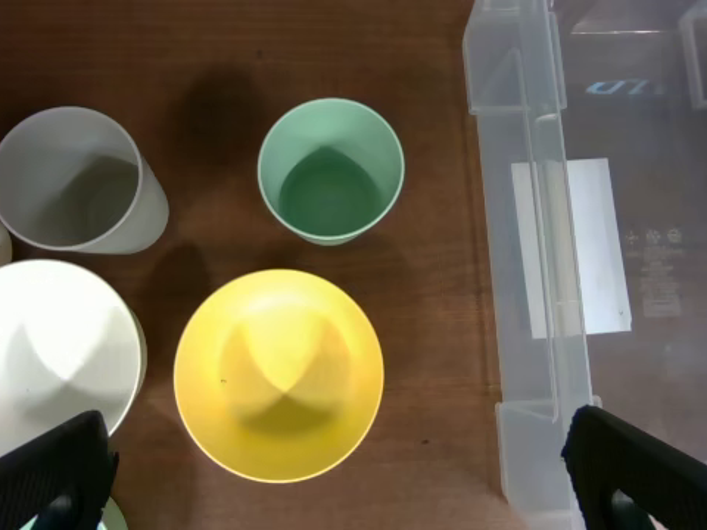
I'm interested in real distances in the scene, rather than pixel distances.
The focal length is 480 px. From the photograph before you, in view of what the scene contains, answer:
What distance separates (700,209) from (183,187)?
37.4 cm

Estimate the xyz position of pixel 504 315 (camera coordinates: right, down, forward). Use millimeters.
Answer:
(104, 35, 333)

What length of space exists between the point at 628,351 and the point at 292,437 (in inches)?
9.39

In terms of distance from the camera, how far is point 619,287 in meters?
0.340

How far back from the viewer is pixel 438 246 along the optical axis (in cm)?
33.7

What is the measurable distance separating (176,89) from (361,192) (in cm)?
15.3

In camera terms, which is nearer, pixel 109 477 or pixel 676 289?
pixel 109 477

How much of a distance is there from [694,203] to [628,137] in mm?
68

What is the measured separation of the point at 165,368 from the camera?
1.030ft

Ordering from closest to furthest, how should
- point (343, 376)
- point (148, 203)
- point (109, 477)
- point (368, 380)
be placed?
point (109, 477), point (148, 203), point (368, 380), point (343, 376)

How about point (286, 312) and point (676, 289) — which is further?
point (676, 289)

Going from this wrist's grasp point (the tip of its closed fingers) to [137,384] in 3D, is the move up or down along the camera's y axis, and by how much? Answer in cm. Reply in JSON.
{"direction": "down", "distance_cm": 3.3}

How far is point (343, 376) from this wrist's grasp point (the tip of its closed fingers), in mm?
225

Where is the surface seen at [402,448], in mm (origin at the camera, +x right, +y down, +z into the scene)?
(33, 122, 317)

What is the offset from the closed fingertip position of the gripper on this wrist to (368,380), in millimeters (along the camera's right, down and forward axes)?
(12, 37, 198)

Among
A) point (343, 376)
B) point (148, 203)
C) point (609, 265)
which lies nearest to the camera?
point (148, 203)

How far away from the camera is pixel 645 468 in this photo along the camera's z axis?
2.87 inches

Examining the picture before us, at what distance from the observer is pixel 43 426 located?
0.983ft

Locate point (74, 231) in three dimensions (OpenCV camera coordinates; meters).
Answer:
(-0.178, -0.021, 0.299)

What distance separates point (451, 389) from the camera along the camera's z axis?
0.324 m

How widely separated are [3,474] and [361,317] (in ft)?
0.727

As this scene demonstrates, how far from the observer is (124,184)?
32.1cm

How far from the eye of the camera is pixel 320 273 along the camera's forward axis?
329mm

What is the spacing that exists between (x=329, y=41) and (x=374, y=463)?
0.299 meters

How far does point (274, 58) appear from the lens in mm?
347

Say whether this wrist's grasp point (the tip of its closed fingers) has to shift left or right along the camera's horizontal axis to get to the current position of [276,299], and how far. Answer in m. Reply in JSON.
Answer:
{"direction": "left", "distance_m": 0.048}

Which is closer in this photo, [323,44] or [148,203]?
[148,203]
